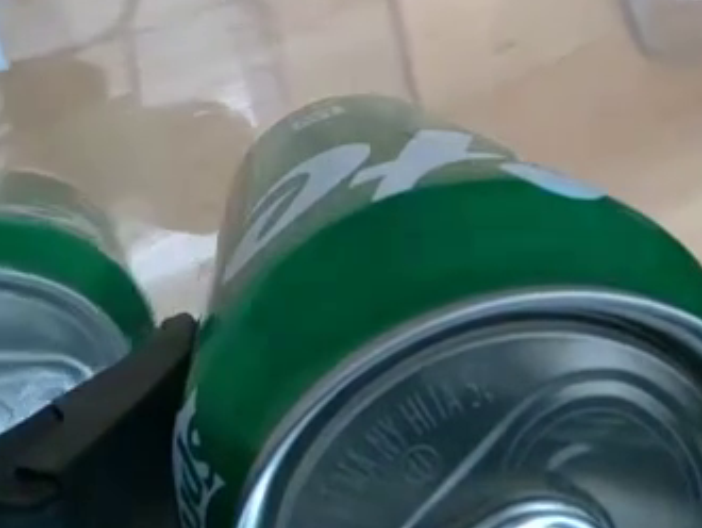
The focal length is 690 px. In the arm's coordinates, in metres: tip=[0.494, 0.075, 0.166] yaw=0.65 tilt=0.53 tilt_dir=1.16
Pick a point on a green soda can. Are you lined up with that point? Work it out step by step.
Green soda can: pixel (490, 441)
Where the gripper would land: (429, 352)
Gap right in the image ≈ -0.016 m (measured in the arm's xy plane; from this camera angle, the point appears right of the landing spot)
Gap up in the image ≈ 0.002 m
Image right, in the arm's axes = (cos(yaw), sin(yaw)) = (cos(0.65), sin(0.65)) = (0.796, 0.605)
Image up, in the arm's axes = (-sin(yaw), cos(yaw)) = (-0.605, 0.796)
Move = gap right × image right + gap up × image up = -0.016 × (0.796, 0.605) + 0.002 × (-0.605, 0.796) = (-0.014, -0.008) m
New position = tip + move = (0.494, 0.075) + (-0.014, -0.008) = (0.480, 0.067) m
Length of the move = √((-0.014)² + (-0.008)²) = 0.016 m
Lined up (within 0.02 m)? 0.016 < 0.02, so yes
